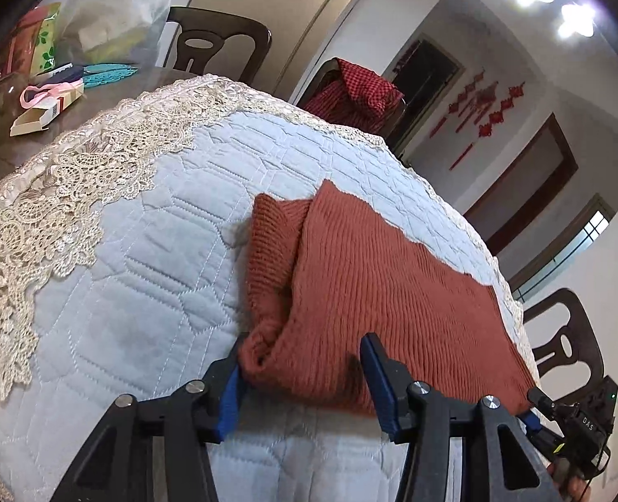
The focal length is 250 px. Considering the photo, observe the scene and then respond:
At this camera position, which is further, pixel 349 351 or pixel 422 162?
pixel 422 162

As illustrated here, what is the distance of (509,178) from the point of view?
2101mm

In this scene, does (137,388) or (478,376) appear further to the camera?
(478,376)

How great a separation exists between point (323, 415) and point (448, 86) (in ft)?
12.72

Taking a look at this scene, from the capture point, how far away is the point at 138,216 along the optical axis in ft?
0.44

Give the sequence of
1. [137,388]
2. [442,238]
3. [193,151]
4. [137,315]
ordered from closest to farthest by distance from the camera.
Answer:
[137,388], [137,315], [193,151], [442,238]

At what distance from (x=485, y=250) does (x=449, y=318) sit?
48.8 centimetres

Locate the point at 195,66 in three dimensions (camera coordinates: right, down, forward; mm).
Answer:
(-317, -534, 526)

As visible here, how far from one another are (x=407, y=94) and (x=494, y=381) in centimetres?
384.1

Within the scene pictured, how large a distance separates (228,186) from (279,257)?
0.292 feet

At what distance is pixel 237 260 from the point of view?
153 mm

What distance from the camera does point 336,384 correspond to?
0.11 meters

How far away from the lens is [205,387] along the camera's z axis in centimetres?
7.1

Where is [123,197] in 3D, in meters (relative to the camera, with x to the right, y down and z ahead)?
(-0.125, -0.039, 0.136)

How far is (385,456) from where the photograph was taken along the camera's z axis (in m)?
0.11

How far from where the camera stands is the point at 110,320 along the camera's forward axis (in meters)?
0.09

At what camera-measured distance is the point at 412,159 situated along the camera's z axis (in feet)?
10.20

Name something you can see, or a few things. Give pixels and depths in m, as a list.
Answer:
- quilted light-blue table cover [153,285]: 0.113 m
- rust-red knitted garment [372,285]: 0.170 m
- red checked cloth [359,91]: 0.814 m
